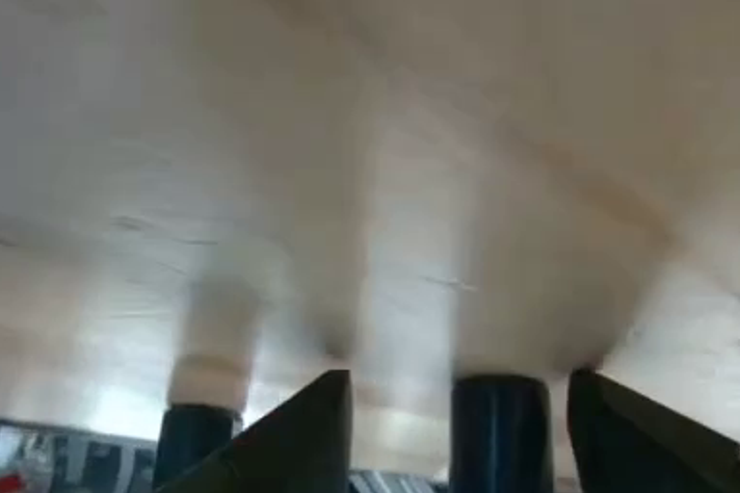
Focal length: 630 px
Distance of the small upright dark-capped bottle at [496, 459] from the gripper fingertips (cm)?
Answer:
The small upright dark-capped bottle at [496, 459] is 1.0 cm away.
